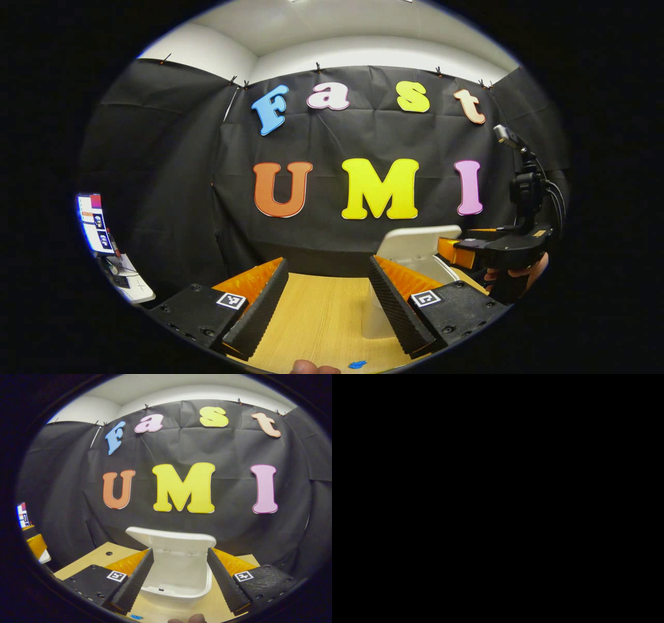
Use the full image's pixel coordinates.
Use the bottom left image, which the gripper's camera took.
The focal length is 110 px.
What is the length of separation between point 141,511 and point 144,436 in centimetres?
56.0

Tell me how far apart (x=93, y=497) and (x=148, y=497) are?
0.531 m

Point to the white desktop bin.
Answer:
[175, 595]

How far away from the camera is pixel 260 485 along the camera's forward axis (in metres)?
0.419

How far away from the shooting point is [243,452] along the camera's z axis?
0.450 m

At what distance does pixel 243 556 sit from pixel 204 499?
49.2 cm

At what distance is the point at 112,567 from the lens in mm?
83

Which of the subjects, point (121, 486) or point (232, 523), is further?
point (121, 486)

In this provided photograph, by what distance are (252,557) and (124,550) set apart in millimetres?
868

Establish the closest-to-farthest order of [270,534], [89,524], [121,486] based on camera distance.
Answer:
1. [270,534]
2. [121,486]
3. [89,524]

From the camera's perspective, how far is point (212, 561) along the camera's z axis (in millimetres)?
104

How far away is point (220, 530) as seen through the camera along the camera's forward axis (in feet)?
1.676

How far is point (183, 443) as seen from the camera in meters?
0.565

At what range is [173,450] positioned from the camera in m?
0.582

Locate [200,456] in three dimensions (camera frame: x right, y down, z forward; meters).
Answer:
(0.171, -0.255, 0.535)

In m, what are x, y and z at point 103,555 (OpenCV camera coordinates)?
(-0.452, 0.429, 0.597)

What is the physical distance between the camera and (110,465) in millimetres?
740

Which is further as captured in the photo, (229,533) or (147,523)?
(147,523)
